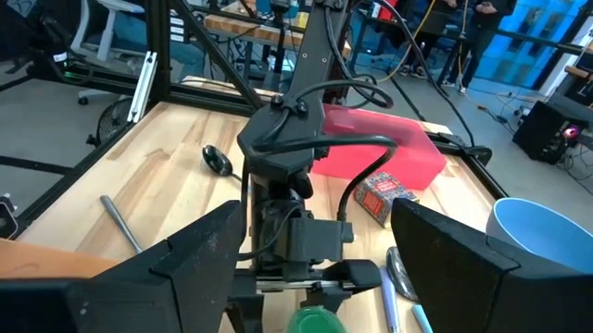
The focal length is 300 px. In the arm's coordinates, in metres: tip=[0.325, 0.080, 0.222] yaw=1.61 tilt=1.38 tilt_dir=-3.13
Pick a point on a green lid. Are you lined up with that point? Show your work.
Green lid: pixel (313, 319)
Going straight down, the gripper lands: below the image
Gap right in the image ≈ 0.022 m
Gap up in the image ≈ 0.038 m
Image right, in the arm's axes = (cos(yaw), sin(yaw)) = (cos(1.61), sin(1.61)) = (-0.039, 0.999)
Image up, in the arm's axes = (-sin(yaw), cos(yaw)) = (-0.999, -0.039)
Move = gap right × image right + gap up × image up = 0.022 × (-0.039, 0.999) + 0.038 × (-0.999, -0.039) = (-0.039, 0.020) m
Goal = tip + move = (0.325, 0.080) + (-0.039, 0.020) = (0.286, 0.100) m
Distance to move = √((-0.039)² + 0.020²) = 0.044 m
Lined up (within 0.02 m)? 0.044 ≥ 0.02, so no
